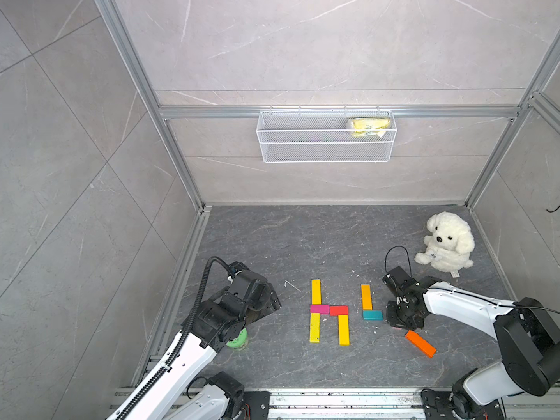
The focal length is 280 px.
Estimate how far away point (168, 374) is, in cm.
44.1
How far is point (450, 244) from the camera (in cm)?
90.7
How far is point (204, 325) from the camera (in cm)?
48.8
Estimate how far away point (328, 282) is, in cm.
99.2
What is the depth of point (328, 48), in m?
0.81
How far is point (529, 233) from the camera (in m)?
0.94
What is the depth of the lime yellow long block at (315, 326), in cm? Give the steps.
Edges: (315, 312), (315, 341)
Physical size ≈ 8.8 cm
Size in pixels = 341 − 312 = 29 px
Distance = focal length × physical size ÷ size in pixels = 280 × 8.8 ÷ 29 = 85.0 cm
